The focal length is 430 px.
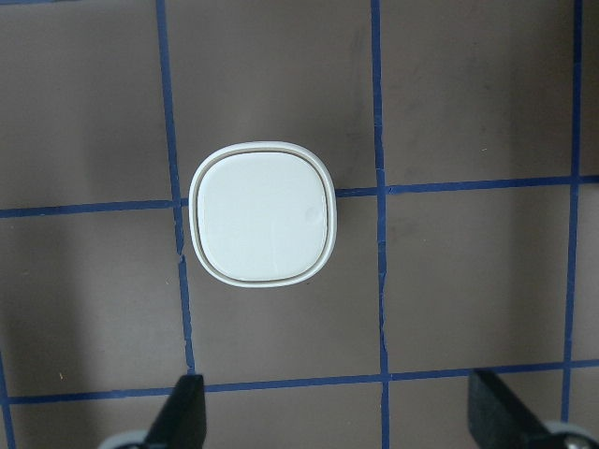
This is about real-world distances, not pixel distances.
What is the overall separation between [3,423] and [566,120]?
2.605ft

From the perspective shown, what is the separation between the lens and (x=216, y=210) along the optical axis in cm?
38.0

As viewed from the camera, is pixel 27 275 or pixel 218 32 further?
pixel 27 275

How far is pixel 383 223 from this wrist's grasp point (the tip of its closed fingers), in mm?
378

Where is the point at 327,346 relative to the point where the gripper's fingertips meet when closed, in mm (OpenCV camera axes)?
(17, 97, 385)

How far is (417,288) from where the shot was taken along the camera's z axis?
53.8 centimetres

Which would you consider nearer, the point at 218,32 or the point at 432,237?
the point at 218,32

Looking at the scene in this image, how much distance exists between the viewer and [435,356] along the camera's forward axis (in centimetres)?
55.1

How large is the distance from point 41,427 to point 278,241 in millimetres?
433

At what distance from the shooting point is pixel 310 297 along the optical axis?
0.53 metres

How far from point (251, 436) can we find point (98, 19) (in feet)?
1.75

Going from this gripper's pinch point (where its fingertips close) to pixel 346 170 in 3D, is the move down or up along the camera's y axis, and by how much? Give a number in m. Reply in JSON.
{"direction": "up", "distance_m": 0.120}

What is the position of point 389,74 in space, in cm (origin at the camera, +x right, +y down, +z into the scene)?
(9.7, -17.0, 49.8)

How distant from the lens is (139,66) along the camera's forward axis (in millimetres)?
487

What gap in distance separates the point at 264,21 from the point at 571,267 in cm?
47.5

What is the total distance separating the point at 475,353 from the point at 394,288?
13.8 centimetres

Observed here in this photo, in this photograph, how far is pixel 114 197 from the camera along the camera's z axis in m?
0.51

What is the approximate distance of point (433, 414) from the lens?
56.2 centimetres

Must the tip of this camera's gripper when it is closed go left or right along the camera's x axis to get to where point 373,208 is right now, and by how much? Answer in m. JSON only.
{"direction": "right", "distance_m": 0.072}

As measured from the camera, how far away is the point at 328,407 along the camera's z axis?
55.6 cm

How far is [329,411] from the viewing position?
557 mm

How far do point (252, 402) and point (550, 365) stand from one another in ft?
1.27

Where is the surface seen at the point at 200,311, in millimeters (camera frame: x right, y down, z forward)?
(-129, 112, 534)

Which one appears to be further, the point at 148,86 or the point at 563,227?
the point at 563,227

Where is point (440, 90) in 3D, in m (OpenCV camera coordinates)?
(0.157, -0.153, 0.502)
